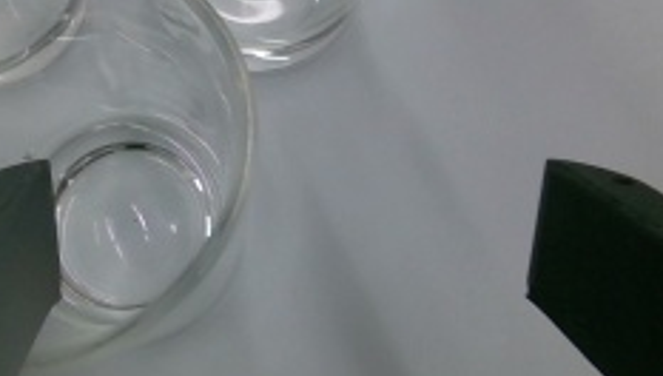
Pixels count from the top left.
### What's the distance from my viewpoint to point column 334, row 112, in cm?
19 cm.

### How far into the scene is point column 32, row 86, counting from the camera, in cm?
18 cm.

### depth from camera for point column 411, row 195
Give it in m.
0.18 m.

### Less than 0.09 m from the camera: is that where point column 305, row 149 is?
No.

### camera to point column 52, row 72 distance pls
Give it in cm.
18 cm.

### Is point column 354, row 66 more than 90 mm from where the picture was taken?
Yes.

